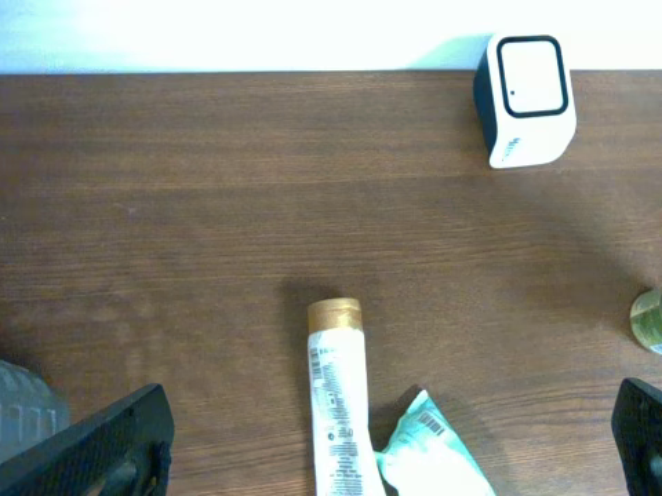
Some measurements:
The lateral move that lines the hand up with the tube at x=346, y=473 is 4 centimeters left.
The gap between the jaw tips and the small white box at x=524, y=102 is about 43 centimeters.
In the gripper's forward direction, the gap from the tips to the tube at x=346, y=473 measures 16 centimeters.
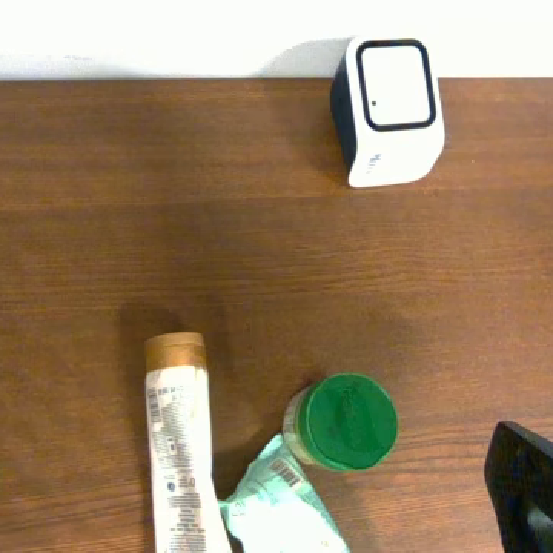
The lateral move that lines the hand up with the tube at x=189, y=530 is 4 centimeters left.
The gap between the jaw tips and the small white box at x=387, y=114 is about 43 centimeters.
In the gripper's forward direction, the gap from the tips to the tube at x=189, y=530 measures 16 centimeters.
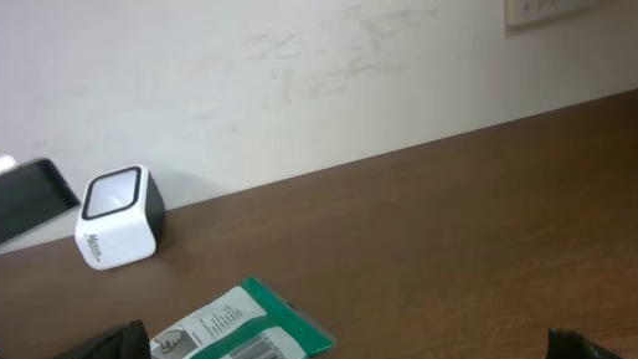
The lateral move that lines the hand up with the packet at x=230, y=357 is 8 centimeters left.
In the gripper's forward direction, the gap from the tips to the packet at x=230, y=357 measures 16 centimeters.
